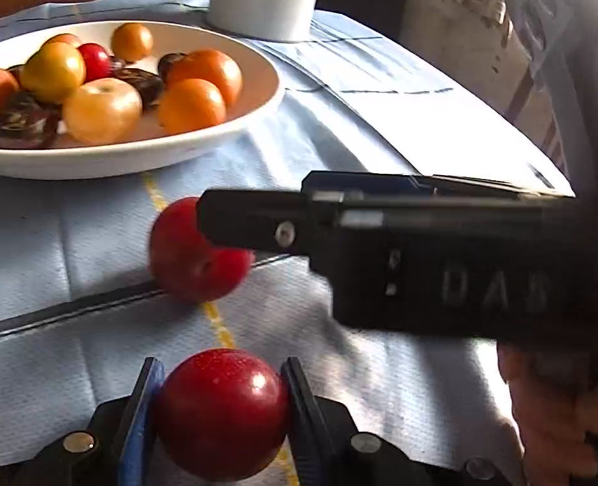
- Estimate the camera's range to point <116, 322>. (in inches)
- 5.4 in
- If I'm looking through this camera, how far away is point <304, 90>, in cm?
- 34.3 cm
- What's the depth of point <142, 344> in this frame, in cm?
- 13.3 cm
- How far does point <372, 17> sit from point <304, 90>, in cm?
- 131.5 cm
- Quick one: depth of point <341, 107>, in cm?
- 33.5 cm
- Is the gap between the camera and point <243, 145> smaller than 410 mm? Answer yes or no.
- Yes
